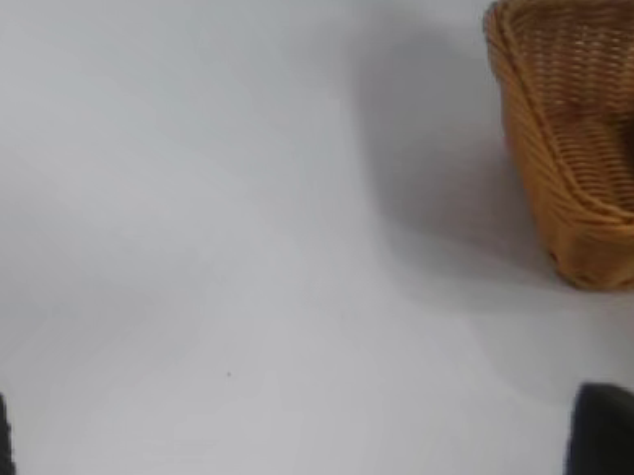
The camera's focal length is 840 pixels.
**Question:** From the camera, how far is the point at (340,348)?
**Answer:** 435 mm

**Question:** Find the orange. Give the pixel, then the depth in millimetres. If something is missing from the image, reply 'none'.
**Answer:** none

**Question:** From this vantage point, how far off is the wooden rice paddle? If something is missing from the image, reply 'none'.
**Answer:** none

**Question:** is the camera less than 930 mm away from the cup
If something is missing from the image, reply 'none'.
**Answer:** none

